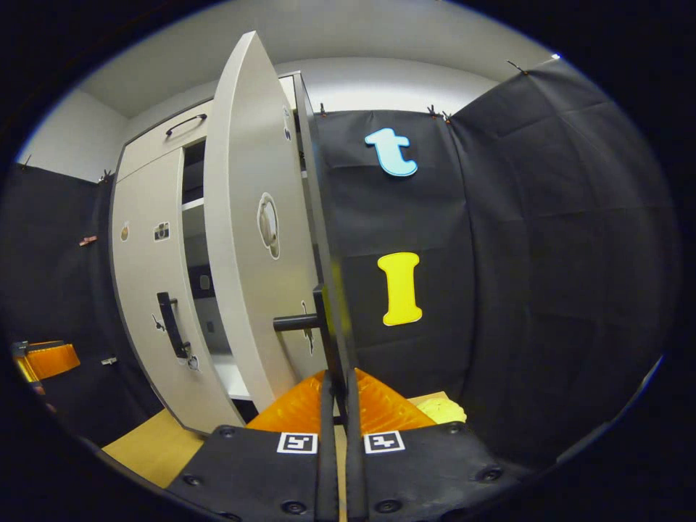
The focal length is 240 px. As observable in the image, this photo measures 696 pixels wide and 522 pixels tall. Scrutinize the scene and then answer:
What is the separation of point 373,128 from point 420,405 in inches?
46.47

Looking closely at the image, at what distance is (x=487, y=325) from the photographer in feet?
2.72

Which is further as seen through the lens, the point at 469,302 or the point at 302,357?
the point at 469,302

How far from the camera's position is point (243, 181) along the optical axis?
0.12 meters

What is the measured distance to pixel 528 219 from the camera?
2.056ft

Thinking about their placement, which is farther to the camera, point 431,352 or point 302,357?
point 431,352

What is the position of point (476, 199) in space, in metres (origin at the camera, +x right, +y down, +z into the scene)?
(0.550, -0.297, 0.854)

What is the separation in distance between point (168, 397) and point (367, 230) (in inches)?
33.62

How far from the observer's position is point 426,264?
0.87 metres

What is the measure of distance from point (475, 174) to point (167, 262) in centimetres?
109.8

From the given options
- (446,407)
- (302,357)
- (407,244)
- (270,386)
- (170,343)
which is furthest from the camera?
(407,244)

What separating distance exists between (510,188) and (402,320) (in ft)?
2.37

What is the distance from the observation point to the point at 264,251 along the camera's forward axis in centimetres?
14.1

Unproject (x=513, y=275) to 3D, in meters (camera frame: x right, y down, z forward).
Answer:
(0.626, 0.055, 0.716)

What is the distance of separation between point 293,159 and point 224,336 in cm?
64.7

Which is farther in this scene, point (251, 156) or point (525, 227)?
point (525, 227)

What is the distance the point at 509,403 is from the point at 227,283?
113.8cm

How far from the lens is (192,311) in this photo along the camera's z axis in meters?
0.33

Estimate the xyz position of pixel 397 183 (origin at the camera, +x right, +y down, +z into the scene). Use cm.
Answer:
(19.7, -34.7, 85.5)

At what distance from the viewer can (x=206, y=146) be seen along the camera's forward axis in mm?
99

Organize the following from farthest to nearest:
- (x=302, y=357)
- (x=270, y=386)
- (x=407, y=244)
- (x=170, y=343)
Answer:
1. (x=407, y=244)
2. (x=170, y=343)
3. (x=302, y=357)
4. (x=270, y=386)

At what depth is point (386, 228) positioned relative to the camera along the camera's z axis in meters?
0.85

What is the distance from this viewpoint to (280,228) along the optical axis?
0.614 feet
